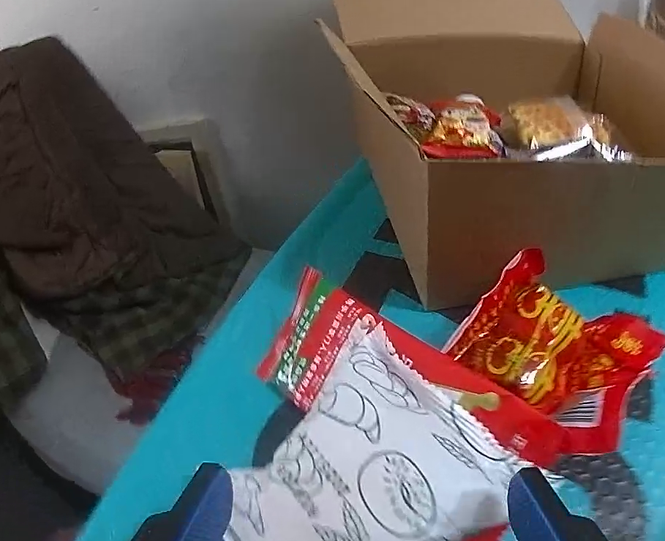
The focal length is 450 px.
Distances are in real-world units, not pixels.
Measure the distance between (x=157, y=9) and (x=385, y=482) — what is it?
83.1cm

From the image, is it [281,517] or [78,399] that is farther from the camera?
[78,399]

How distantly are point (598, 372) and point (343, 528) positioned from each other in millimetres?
120

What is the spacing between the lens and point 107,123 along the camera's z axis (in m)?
0.662

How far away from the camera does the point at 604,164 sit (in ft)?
0.549

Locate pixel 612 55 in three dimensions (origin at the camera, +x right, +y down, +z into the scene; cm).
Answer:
(24.1, -20.7, 31.4)

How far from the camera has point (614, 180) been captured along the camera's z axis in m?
0.174

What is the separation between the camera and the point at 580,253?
0.208m

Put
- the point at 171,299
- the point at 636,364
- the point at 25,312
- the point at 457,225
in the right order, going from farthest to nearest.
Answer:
the point at 171,299 > the point at 25,312 > the point at 457,225 > the point at 636,364

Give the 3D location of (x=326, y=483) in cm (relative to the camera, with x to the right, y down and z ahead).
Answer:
(-0.2, 6.3, 12.2)

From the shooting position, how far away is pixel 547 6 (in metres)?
0.356

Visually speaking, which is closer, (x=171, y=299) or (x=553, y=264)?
(x=553, y=264)

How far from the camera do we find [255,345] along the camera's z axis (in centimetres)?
22.3

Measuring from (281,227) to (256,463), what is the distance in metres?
0.776

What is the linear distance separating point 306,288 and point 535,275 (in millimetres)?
107

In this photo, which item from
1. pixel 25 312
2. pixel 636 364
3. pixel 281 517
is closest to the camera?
pixel 281 517

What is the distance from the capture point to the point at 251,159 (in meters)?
0.832

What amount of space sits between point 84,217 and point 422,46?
522 millimetres

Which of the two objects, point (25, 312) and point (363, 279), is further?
point (25, 312)

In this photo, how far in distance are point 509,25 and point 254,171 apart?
588mm

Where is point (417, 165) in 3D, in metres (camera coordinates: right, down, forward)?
(0.035, -0.045, 0.184)

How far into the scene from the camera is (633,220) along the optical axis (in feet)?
0.634

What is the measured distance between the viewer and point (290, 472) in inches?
5.01
